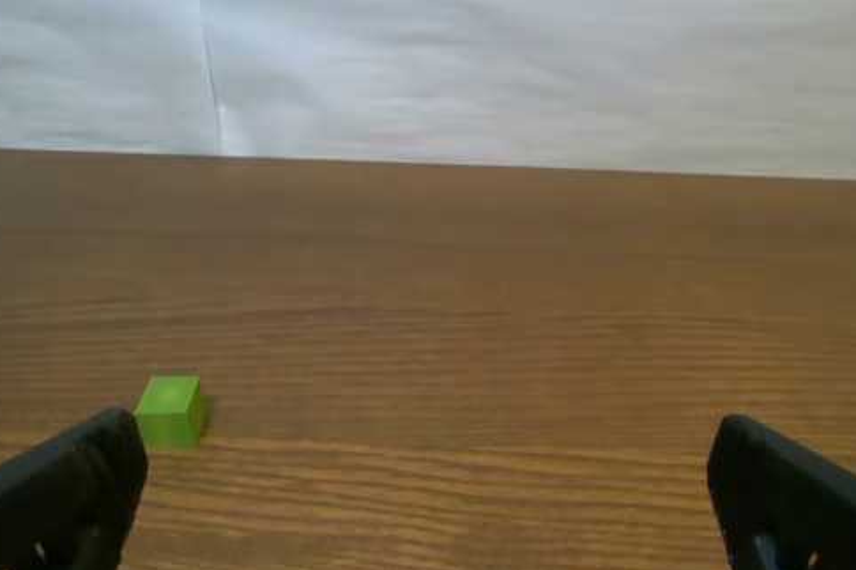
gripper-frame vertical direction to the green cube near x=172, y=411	down
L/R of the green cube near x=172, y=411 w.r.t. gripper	left
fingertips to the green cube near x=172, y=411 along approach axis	15 centimeters
